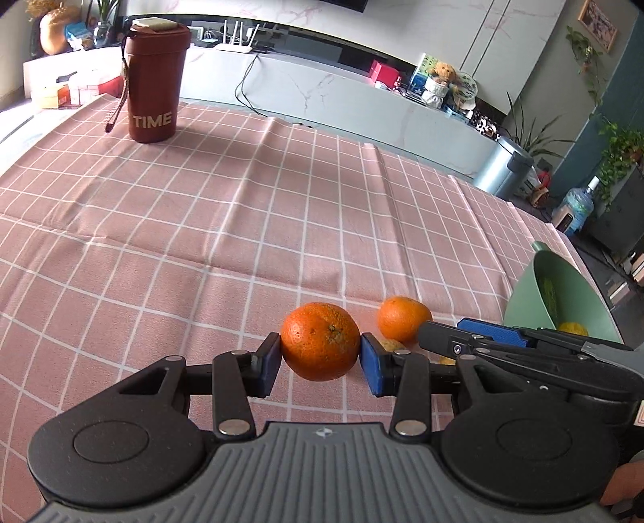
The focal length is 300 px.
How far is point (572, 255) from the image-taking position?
53.0 centimetres

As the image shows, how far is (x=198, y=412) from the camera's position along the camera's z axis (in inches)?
6.20

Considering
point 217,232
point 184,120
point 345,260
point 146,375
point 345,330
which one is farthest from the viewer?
point 184,120

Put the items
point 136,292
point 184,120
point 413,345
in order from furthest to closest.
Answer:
point 184,120
point 413,345
point 136,292

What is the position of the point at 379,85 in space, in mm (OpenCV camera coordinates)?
(304, -997, 1399)

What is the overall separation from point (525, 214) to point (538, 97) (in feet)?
5.75

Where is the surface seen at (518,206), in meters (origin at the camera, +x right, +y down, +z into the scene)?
(1.360, -0.432, 1.749)

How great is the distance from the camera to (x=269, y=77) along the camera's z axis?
4.249 feet

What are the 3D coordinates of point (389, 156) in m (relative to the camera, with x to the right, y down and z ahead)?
(0.112, -0.193, 0.482)

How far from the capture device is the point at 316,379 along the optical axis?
141 millimetres

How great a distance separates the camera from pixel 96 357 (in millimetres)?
152

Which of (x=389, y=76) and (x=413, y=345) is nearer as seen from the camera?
(x=413, y=345)

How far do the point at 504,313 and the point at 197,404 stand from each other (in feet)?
0.99

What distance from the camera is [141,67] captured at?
237 millimetres

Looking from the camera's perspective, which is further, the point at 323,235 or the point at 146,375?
the point at 323,235

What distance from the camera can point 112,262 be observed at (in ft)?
0.66

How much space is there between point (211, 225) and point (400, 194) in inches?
10.42

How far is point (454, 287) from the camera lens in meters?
0.30

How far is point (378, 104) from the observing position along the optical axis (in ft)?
4.66

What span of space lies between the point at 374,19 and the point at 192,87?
3.533 feet

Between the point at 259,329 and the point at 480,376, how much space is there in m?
0.16

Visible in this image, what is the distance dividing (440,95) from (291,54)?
0.90 metres

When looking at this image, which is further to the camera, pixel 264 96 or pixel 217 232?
pixel 264 96
